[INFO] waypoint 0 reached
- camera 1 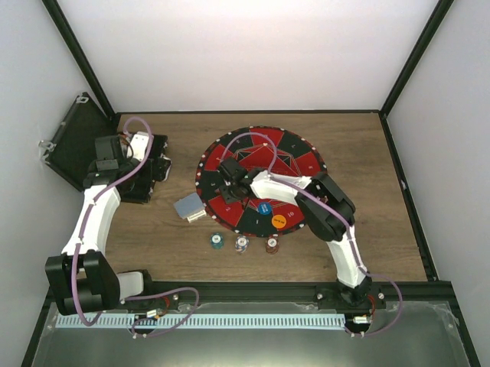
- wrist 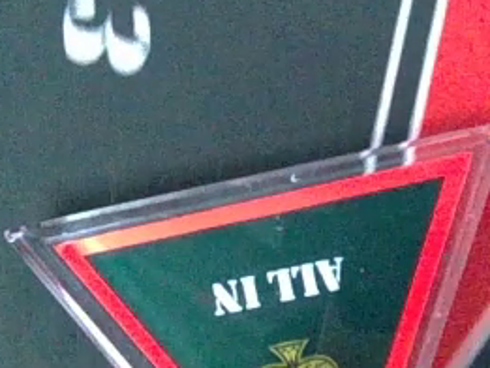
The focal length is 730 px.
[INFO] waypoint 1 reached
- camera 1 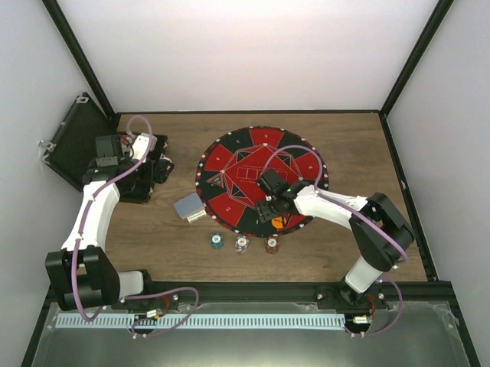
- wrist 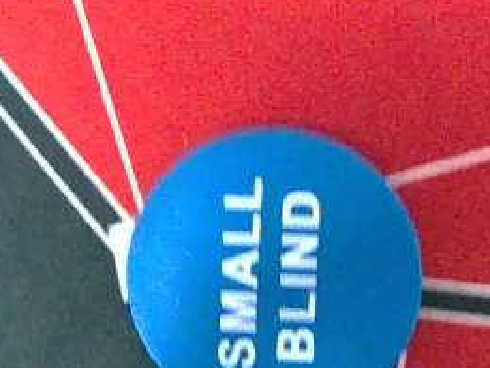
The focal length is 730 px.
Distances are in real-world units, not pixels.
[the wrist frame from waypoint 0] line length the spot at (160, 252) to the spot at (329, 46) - 3.9 cm
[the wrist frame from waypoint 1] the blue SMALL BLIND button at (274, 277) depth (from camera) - 11.8 cm
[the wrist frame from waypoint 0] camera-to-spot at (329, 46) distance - 10.8 cm
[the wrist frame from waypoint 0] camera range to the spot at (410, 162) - 10.4 cm
